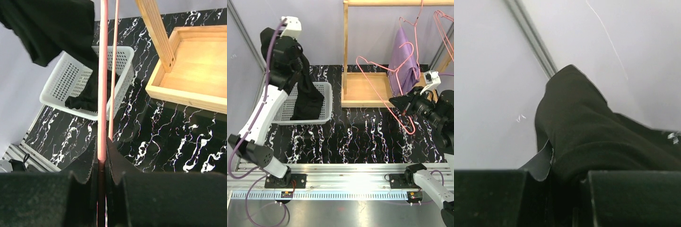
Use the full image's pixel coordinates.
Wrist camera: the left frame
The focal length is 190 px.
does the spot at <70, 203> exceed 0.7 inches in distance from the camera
Yep.
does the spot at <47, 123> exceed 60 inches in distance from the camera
Nope.
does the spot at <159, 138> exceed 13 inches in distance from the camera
Yep.
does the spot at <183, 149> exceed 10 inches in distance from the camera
Yep.
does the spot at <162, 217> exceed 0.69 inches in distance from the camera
Yep.
